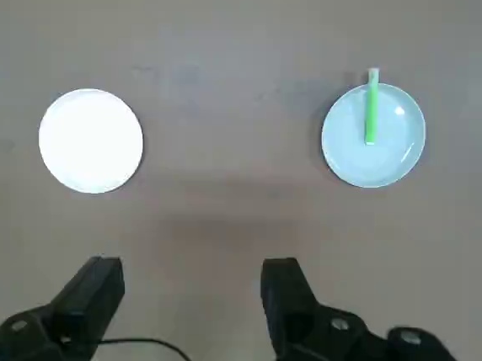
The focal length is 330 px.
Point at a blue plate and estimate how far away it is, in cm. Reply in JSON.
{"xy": [377, 165], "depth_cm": 58.9}
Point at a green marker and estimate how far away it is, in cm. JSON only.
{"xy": [370, 137], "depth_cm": 57.9}
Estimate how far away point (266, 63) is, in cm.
57.5
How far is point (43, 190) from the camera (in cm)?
59.8
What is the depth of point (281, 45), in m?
0.571
